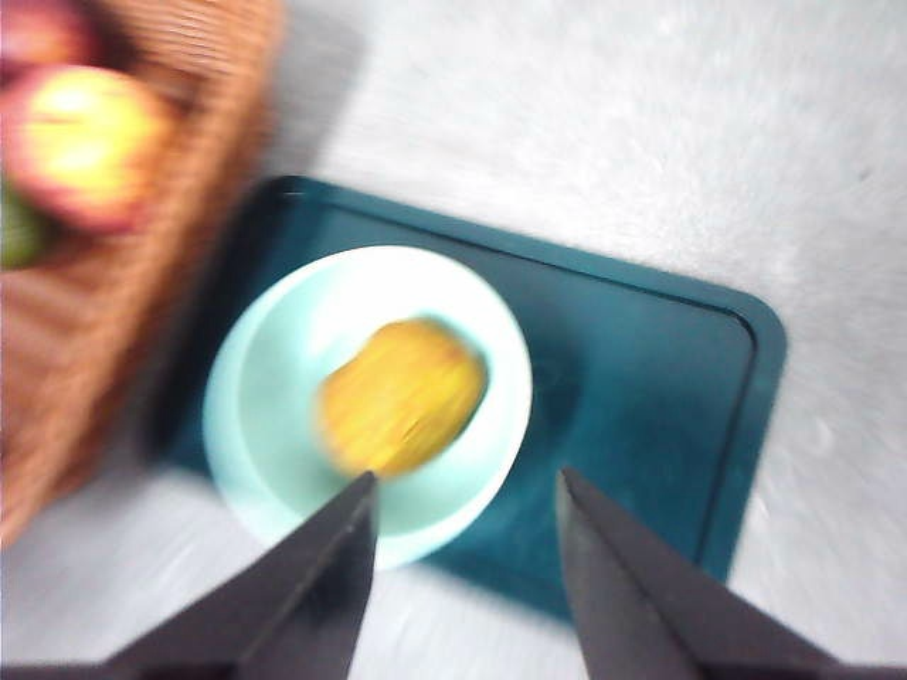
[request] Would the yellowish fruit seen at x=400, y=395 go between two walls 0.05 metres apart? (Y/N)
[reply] N
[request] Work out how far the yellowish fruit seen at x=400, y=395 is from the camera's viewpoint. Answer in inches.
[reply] The camera is 9.8 inches from the yellowish fruit seen at x=400, y=395.
